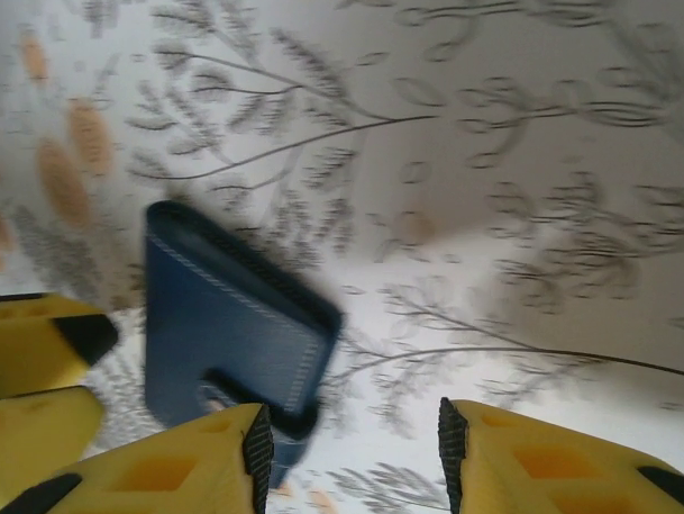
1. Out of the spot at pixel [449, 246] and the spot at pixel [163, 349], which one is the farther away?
the spot at pixel [163, 349]
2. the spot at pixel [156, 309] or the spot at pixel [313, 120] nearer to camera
the spot at pixel [313, 120]
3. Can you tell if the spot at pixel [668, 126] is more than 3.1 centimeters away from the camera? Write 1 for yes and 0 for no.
1
